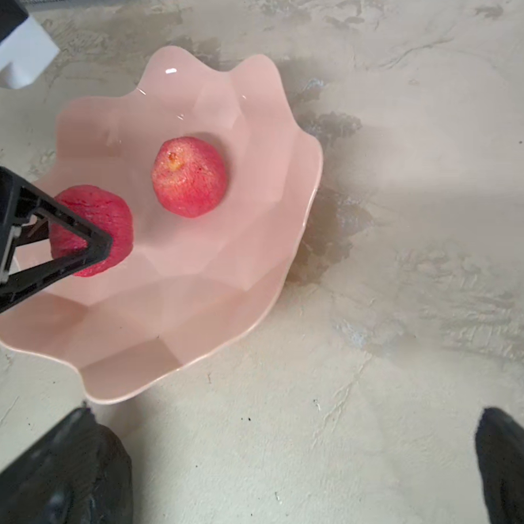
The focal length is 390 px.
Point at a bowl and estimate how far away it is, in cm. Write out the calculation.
Position in the image: (129, 323)
Endpoints: (104, 402), (215, 70)
Size in pixels = √((215 - 104)² + (402 - 70)²) = 350 px
Real size ≈ 23.8 cm
Distance from the camera = focal length × real size / size in pixels = 390 × 23.8 / 350 = 26.5 cm
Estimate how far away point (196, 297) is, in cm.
28.1
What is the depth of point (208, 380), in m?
0.270
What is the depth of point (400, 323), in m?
0.254
